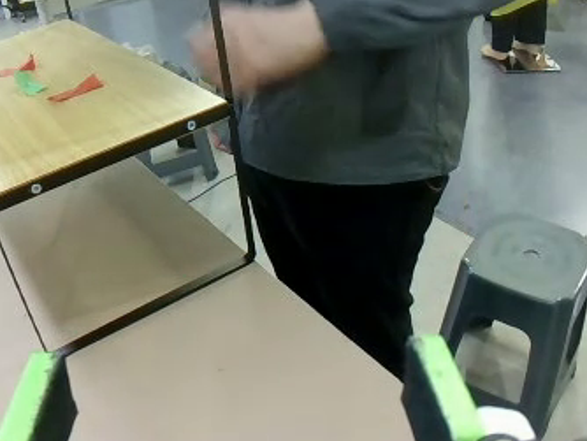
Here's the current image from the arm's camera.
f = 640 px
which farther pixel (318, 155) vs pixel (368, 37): pixel (318, 155)
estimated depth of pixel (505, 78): 274 centimeters
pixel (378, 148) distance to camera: 68 centimeters
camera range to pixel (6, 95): 55 centimeters
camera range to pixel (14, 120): 50 centimeters
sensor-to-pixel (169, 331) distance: 51 centimeters
